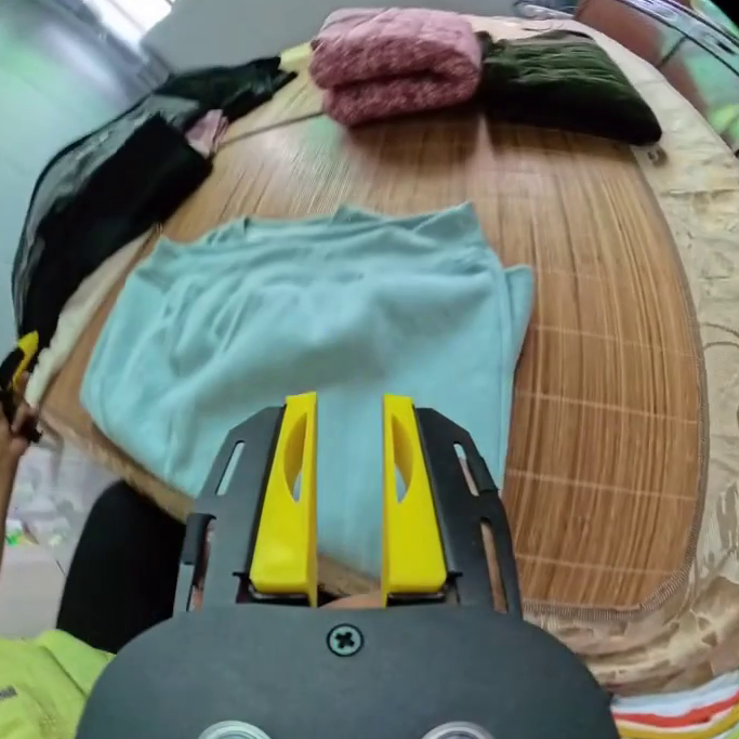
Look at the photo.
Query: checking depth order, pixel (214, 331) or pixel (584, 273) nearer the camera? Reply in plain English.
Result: Pixel (584, 273) is closer to the camera.
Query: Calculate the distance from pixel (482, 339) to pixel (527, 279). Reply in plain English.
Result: The distance is about 2.9 in.
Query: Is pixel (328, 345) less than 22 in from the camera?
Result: Yes.
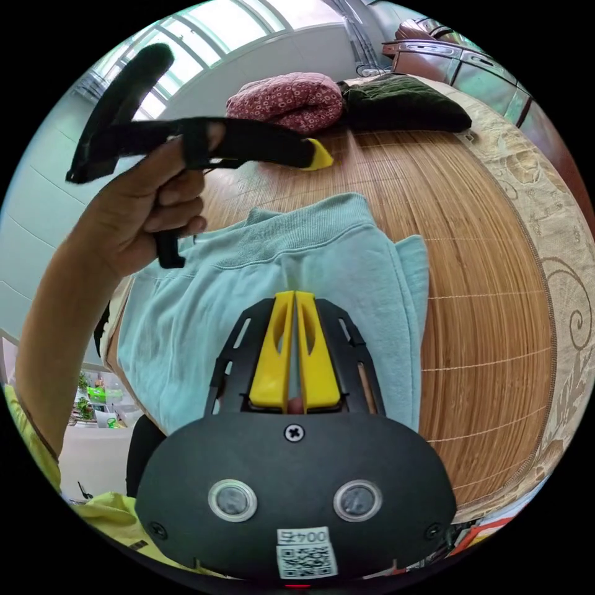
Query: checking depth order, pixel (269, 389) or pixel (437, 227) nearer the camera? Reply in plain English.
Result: Pixel (269, 389) is closer to the camera.
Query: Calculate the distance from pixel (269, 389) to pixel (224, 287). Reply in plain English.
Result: The distance is about 7.6 in.
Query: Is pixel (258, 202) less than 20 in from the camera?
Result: Yes.
